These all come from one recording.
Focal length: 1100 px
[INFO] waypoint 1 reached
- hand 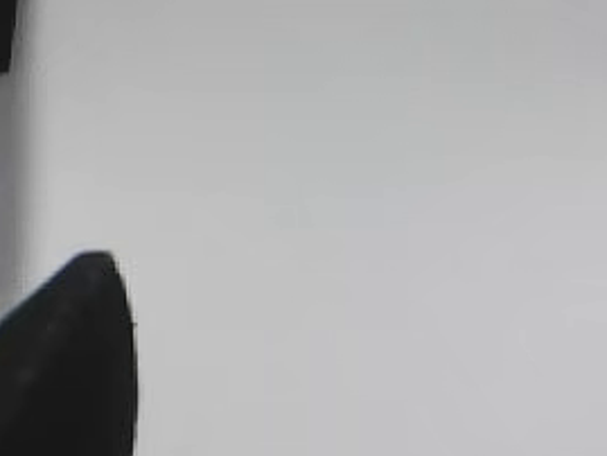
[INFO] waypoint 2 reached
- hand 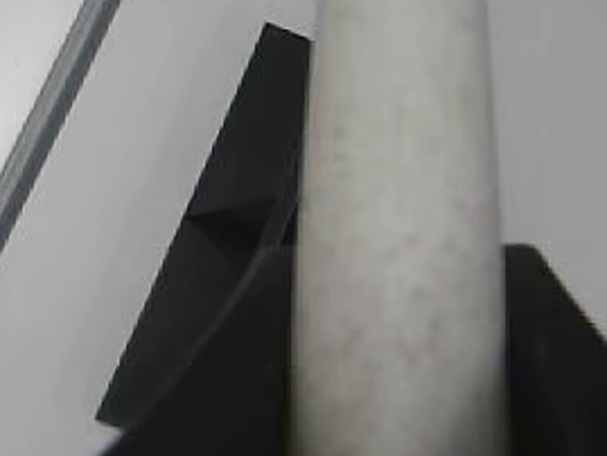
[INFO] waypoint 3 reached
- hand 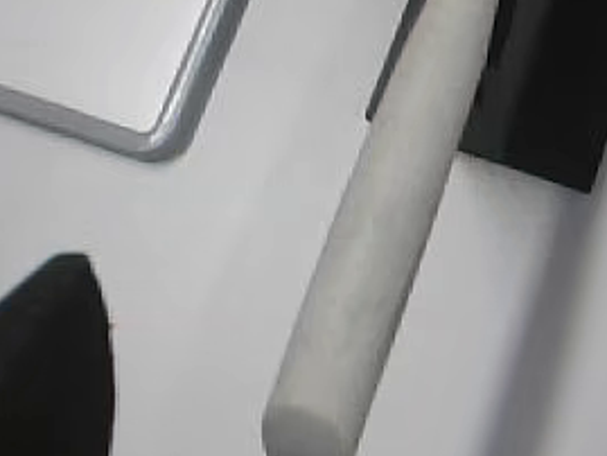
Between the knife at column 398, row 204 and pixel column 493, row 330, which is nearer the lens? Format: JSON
{"answer": "knife at column 398, row 204"}
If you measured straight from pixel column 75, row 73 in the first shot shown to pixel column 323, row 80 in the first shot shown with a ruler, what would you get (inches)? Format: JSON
{"answer_in": 3.6}
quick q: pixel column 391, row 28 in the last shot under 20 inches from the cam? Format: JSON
{"answer": true}
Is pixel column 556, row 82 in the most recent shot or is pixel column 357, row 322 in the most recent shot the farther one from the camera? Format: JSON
{"answer": "pixel column 556, row 82 in the most recent shot"}
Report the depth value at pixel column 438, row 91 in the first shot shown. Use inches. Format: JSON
{"answer_in": 16.5}
